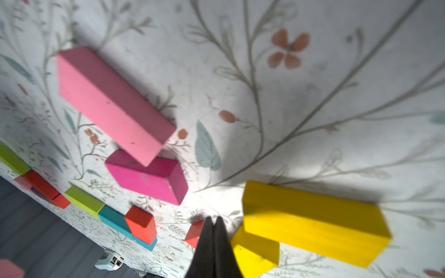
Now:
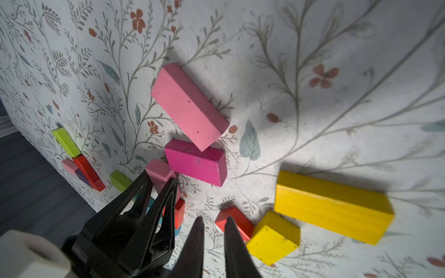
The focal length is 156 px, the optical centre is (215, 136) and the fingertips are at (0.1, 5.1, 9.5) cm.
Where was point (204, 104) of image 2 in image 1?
[135, 103]
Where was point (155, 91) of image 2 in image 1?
[63, 91]
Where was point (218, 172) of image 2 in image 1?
[172, 190]
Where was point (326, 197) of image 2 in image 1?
[305, 217]
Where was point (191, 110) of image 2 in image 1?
[116, 115]
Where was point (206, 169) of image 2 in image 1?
[157, 186]
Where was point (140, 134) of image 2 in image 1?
[82, 145]
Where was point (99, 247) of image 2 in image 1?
out of view
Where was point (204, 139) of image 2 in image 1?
[143, 151]
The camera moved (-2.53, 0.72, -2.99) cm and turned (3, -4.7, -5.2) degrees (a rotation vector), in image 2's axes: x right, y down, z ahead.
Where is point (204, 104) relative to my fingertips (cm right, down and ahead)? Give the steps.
Same point in image 1: (135, 103)
Lens distortion: small
With the camera's turn undone = (135, 103) rotated by (-3, 4.7, 5.2) degrees = (154, 106)
Disparity in x = 154 - 204 = -50 px
Pixels from centre = 154 - 215 = -61 px
Depth = (focal length * move right - pixels from centre * move ahead) / disparity = (156 * (-2.53) - (-61) * (-2.99)) / (-50) = (-394.68 - 182.39) / (-50) = -577.07 / (-50) = 11.5 cm
Right of the camera ~ -0.8 cm
Down from the camera ~ -2.2 cm
From the fingertips = (right, down, depth) - fingertips = (-0.8, -2.2, 11.5) - (0.1, 5.1, 9.5) = (-0.9, -7.3, 2.0) cm
Is that point where the fingertips would close? no
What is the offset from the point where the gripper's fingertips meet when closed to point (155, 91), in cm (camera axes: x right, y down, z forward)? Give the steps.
Same point in image 1: (63, 91)
Lens distortion: small
With the camera's turn undone = (63, 91) rotated by (-3, 4.7, 5.2) degrees = (92, 91)
Disparity in x = 92 - 155 = -63 px
Pixels from centre = 92 - 215 = -123 px
Depth = (focal length * move right - pixels from centre * move ahead) / disparity = (156 * (-2.53) - (-123) * (-2.99)) / (-63) = (-394.68 - 367.77) / (-63) = -762.45 / (-63) = 12.1 cm
Right of the camera ~ -4.7 cm
Down from the camera ~ -3.2 cm
From the fingertips = (right, down, depth) - fingertips = (-4.7, -3.2, 12.1) - (0.1, 5.1, 9.5) = (-4.8, -8.3, 2.6) cm
Is that point where the fingertips would close? no
